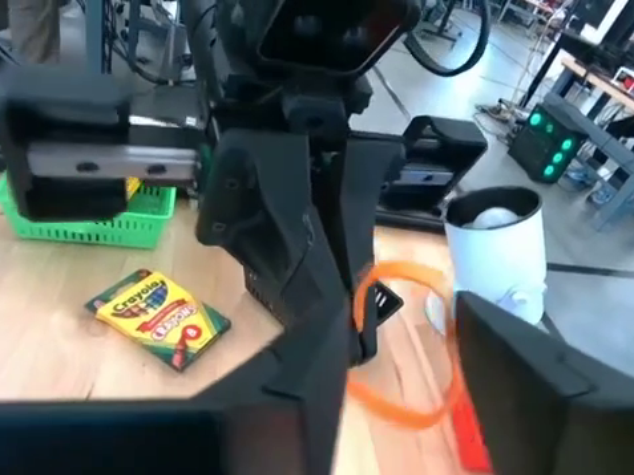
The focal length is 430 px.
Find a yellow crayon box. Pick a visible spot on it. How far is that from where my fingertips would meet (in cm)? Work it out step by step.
Where the fingertips would meet: at (408, 310), depth ≈ 10.9 cm
Yellow crayon box: at (148, 307), depth ≈ 41.1 cm
Ahead = object depth − fingertip depth = 41.1 − 10.9 = 30.2 cm
Right of the fingertips ≈ -21.9 cm
Down from the fingertips ≈ 4.9 cm
Distance = √(ahead² + right² + down²) = √(30.2² + (-21.9)² + 4.9²) = 37.6 cm
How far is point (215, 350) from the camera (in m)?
0.41
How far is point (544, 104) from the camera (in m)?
3.48
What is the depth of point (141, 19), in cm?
266.2
